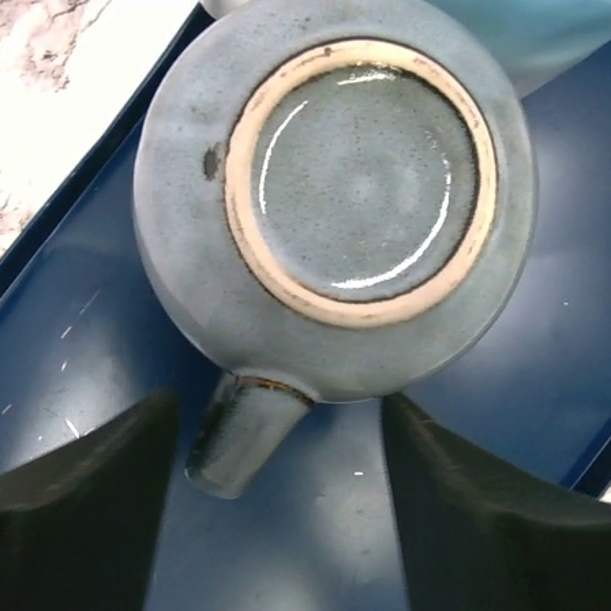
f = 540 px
1. Is the blue tray located at x=289, y=569 situated within 20 cm of the tips of the gripper's fingers, straight-line? Answer yes or no.
Yes
2. to bring the handle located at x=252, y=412 to the blue tray located at x=289, y=569, closer to camera or farther from camera?
Farther
3. Seen from the camera, does the mug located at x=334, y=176 have to move closer or farther to get over to the blue tray located at x=289, y=569?
Farther
4. To line up with the mug, should the gripper sidestep left or right?
Right
